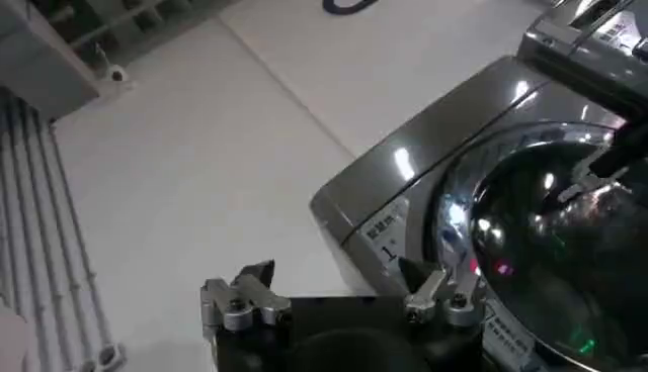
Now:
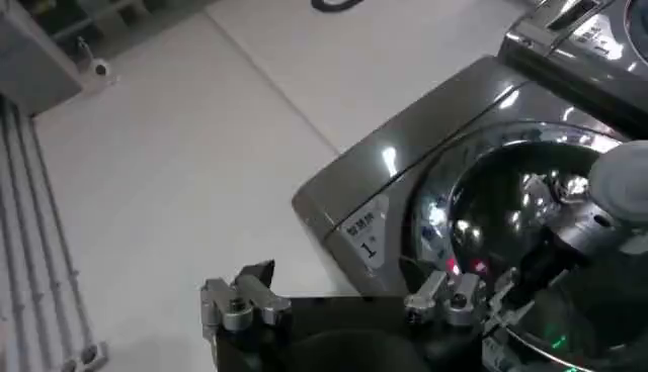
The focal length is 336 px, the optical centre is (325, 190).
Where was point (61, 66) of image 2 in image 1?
[79, 72]
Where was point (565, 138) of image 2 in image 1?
[589, 139]
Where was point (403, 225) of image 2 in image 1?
[424, 228]
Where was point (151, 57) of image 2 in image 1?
[165, 62]
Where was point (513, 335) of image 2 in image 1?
[538, 340]
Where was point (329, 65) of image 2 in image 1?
[341, 67]
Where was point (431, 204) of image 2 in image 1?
[452, 207]
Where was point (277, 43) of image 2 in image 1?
[290, 47]
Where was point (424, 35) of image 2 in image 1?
[437, 37]
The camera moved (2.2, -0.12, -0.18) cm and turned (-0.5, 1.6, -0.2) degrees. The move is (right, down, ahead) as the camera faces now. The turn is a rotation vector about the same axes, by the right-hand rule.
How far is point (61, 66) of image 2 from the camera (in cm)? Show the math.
In image 1: (79, 72)
Lens distortion: small
Without the rotation = (79, 72) rotated by (0.5, -1.6, 0.2) degrees = (64, 65)
Parallax in x = 64 - 61 = 3 px, too small to triangulate
Estimated depth ≈ 213.2 cm
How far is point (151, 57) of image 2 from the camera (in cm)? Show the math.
In image 1: (165, 62)
Lens distortion: small
Without the rotation = (165, 62) rotated by (0.5, -1.6, 0.2) degrees = (153, 56)
Parallax in x = 153 - 151 = 2 px, too small to triangulate
Estimated depth ≈ 236.4 cm
